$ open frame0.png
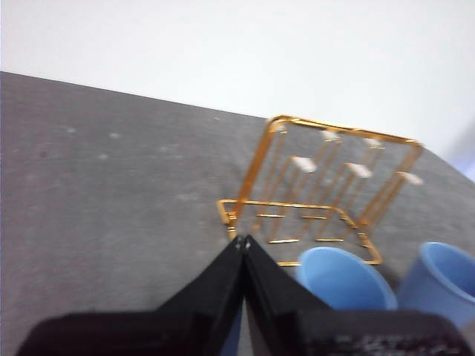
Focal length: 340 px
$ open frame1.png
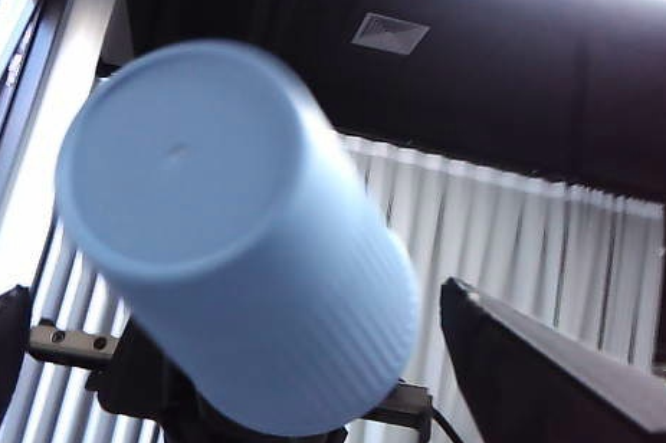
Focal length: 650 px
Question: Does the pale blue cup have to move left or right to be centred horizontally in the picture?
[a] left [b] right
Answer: b

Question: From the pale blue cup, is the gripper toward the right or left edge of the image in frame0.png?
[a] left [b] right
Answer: a

